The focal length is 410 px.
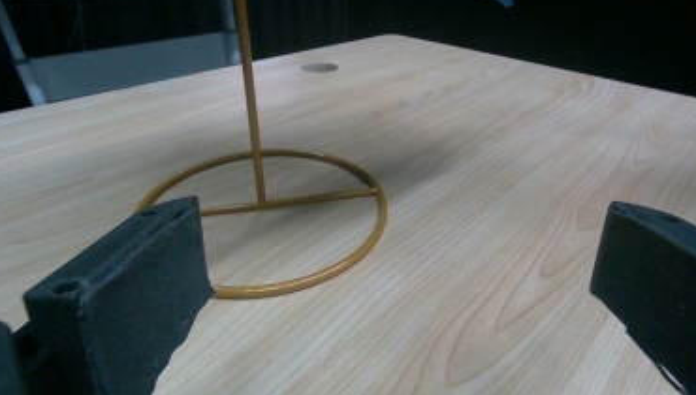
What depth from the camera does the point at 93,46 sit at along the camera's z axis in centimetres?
173.9

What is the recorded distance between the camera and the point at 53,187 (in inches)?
11.55

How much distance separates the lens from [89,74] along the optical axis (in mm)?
1532

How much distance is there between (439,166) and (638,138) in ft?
0.68

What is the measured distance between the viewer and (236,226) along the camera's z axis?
0.25 meters

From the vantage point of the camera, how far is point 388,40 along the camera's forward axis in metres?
0.70

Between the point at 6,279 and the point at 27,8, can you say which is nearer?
the point at 6,279

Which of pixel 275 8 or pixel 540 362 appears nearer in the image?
pixel 540 362

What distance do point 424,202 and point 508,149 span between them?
120mm

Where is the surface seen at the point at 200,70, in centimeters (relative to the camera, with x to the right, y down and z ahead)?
(-64.3, -55.4, 180.3)

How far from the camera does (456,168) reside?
0.32 meters

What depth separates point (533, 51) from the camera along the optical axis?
97.1 cm

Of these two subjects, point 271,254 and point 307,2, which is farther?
point 307,2

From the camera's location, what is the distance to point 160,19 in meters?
1.90

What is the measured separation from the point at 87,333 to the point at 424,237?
0.667 ft

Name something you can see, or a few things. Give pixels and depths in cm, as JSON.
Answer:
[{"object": "small round grommet", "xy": [316, 66], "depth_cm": 56.1}]

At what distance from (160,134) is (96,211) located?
12.2 centimetres

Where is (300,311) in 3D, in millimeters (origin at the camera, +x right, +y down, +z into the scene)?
(-23, 55, 196)
